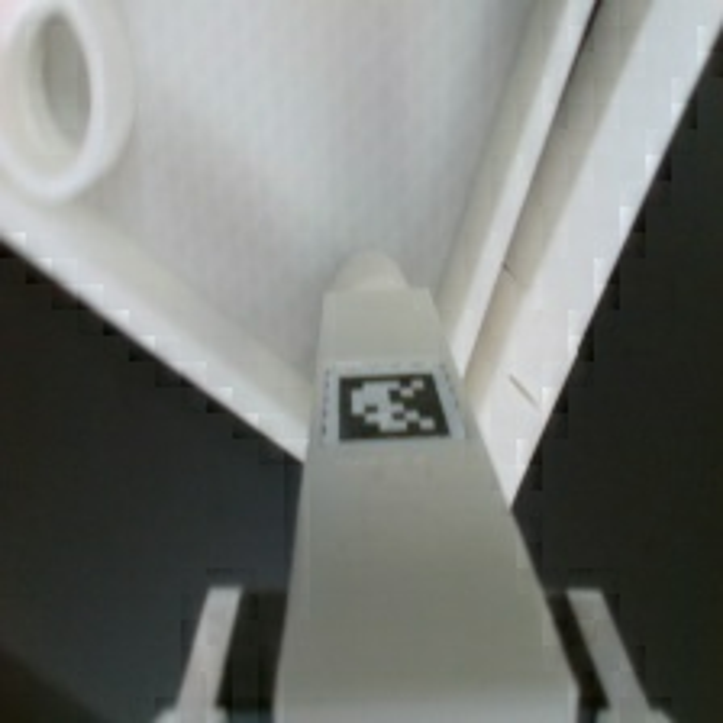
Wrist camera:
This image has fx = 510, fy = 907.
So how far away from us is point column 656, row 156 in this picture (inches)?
6.2in
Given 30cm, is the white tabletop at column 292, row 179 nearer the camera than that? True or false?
True
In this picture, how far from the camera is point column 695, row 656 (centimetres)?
23.0cm
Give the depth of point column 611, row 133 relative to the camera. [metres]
0.155m
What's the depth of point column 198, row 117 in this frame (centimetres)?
16.8cm
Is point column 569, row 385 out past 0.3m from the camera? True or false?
False
